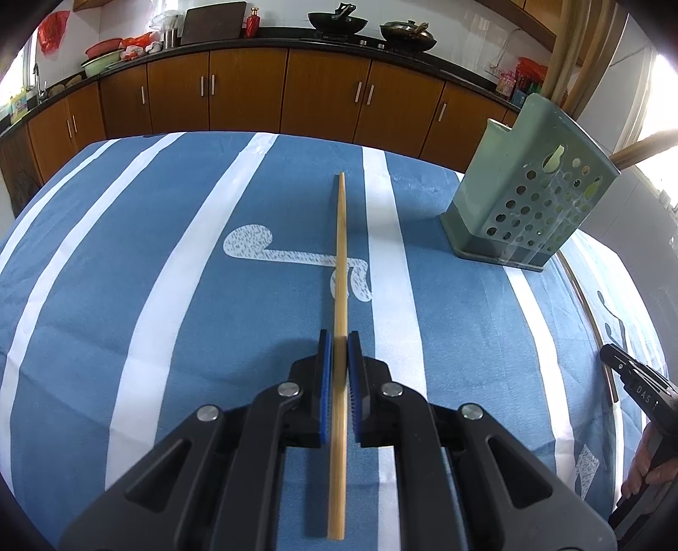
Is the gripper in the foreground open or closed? The gripper is nearly closed, with its fingers on either side of a thin stick.
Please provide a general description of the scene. The photograph shows a kitchen area with a table covered by a blue and white striped cloth. A black gripper is positioned over the table with a slender wooden stick, and a green perforated container stands to the right. Brown cabinets and a dark countertop holding cookware are visible in the background.
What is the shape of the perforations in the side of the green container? Mostly round
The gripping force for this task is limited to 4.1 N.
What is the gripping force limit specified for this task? 4.1 N
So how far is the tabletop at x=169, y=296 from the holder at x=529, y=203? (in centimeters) 25.5
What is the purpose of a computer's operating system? An operating system manages a computer's hardware and provides services to the programs that run on it.
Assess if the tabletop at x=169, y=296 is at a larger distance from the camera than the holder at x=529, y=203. No
